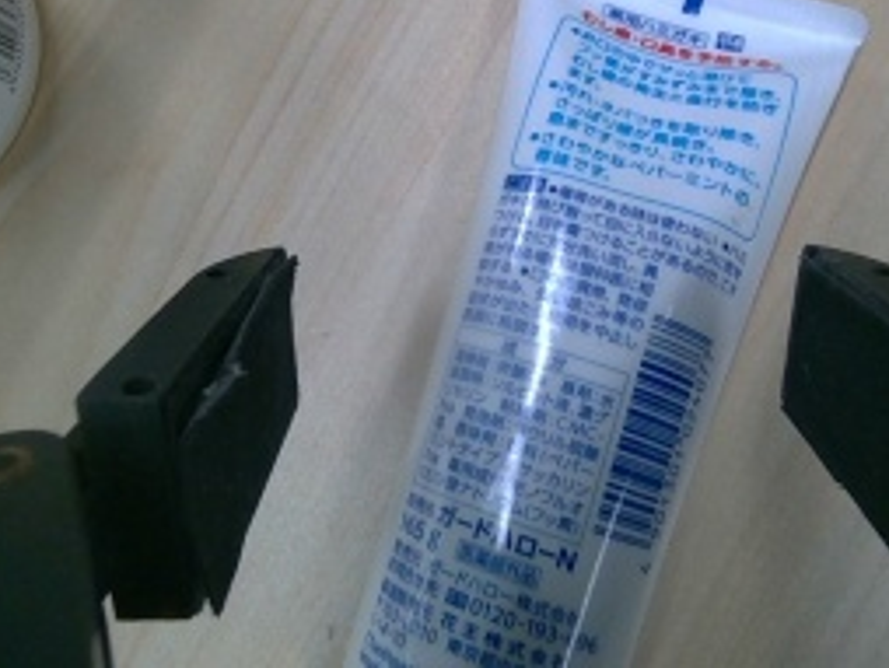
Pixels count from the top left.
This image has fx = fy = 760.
Operator: Scanning the photo from its left edge to its right, does the centre come after or before the barcode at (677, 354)?
[1] after
[2] before
Robot: 2
Operator: In a NumPy image array indexed as img[row, col] with row 0 at the top, is the row index of the barcode smaller than that of the toothpaste tube?
[1] yes
[2] no
Robot: 2
Operator: If the camera pans left, will the toothpaste tube drift toward the middle of the frame?
[1] no
[2] yes
Robot: 1
Operator: Which half of the picture (left or right) would you mask so that the barcode stays visible?
[1] left
[2] right
Robot: 1
